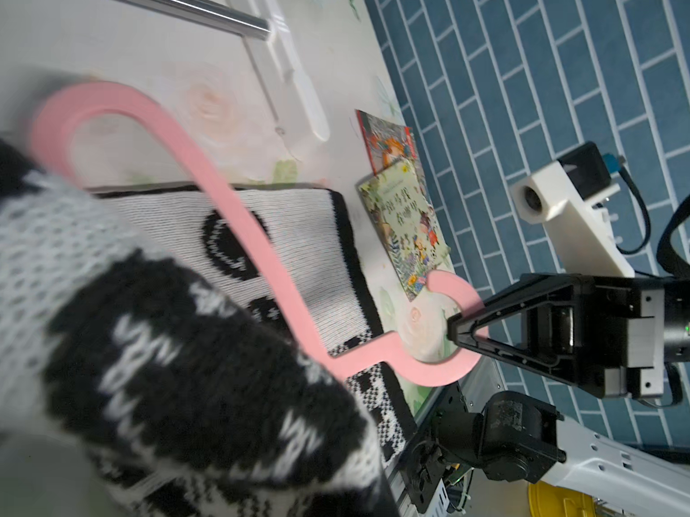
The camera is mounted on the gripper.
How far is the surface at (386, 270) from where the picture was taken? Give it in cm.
44.6

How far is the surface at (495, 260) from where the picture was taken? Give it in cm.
63.1

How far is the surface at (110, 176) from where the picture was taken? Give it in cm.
22.1

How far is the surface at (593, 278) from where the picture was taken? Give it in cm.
19.1

